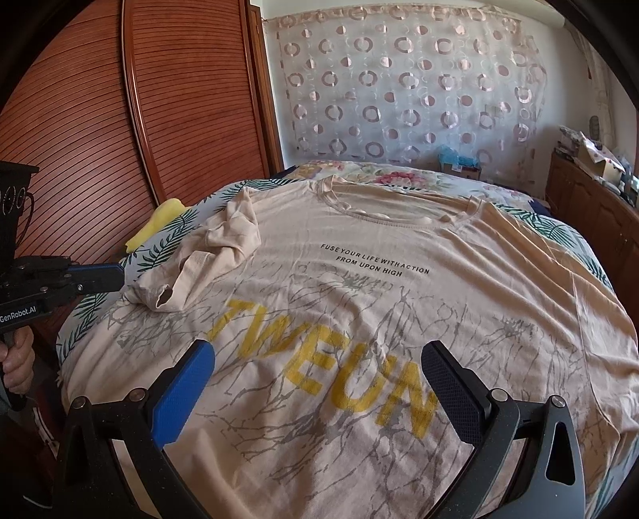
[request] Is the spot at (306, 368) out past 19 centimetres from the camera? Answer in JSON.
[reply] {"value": false}
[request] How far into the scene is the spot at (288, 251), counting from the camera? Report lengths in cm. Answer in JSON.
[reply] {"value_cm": 25.2}
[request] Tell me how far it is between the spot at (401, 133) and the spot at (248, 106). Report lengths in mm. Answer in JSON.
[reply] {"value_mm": 1217}
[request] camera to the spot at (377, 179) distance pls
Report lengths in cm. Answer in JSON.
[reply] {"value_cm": 112.6}
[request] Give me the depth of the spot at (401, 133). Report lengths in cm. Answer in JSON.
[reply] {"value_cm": 163.9}
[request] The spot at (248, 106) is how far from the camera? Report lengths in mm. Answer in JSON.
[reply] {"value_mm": 1010}
